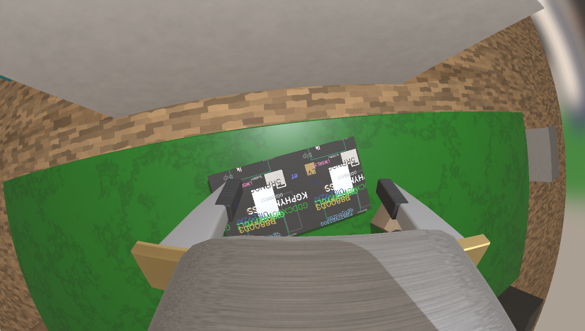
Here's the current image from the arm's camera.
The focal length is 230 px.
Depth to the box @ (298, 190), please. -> 0.334 meters
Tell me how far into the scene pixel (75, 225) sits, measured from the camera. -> 0.293 meters
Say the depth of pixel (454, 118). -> 0.413 meters
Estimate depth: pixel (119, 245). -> 0.310 meters
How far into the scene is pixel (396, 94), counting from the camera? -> 1.182 meters
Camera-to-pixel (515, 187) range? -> 0.460 meters
